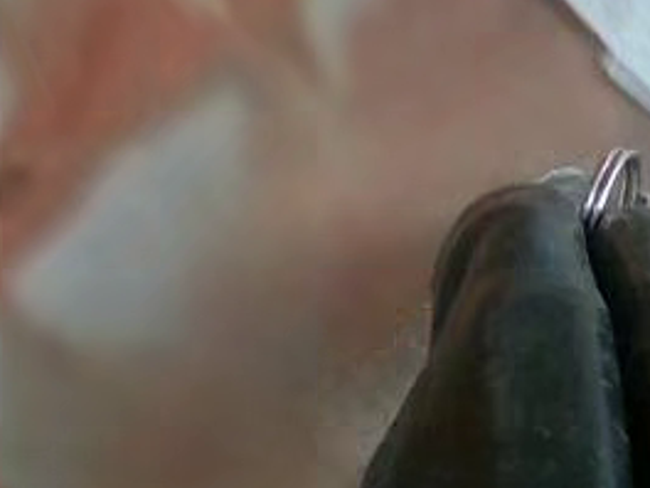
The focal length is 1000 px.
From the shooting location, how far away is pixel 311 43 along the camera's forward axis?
0.377 ft

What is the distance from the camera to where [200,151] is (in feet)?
0.39

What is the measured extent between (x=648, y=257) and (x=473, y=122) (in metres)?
0.04

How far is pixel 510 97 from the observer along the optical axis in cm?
11.9

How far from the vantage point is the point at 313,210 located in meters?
0.12

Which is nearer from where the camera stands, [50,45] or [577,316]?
[577,316]

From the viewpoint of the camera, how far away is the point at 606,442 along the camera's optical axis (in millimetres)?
60

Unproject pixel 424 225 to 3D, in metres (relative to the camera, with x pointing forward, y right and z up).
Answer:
(0.123, 0.012, 0.002)

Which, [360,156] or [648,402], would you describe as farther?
[360,156]

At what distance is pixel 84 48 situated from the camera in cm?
11.3

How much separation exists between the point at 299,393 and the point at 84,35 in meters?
0.05

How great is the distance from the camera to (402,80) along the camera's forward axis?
117mm

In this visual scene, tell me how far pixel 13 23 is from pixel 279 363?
0.05 meters

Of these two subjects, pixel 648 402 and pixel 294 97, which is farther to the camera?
pixel 294 97

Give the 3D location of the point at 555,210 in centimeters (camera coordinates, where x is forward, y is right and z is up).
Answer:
(10.7, 2.5, 0.4)

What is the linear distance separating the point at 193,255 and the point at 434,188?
0.098ft

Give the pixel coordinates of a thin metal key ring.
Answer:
(614, 181)

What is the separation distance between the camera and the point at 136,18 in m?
0.11
